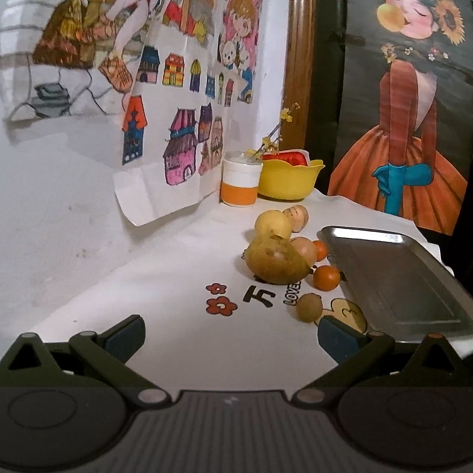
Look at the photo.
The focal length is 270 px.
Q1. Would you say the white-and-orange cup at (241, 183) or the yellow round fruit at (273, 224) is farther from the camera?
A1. The white-and-orange cup sits farther back.

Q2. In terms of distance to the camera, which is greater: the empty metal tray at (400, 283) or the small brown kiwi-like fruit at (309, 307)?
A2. It's the empty metal tray.

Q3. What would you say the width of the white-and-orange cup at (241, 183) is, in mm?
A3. Close to 78 millimeters.

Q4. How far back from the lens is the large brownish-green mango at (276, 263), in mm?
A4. Estimated at 288 millimeters.

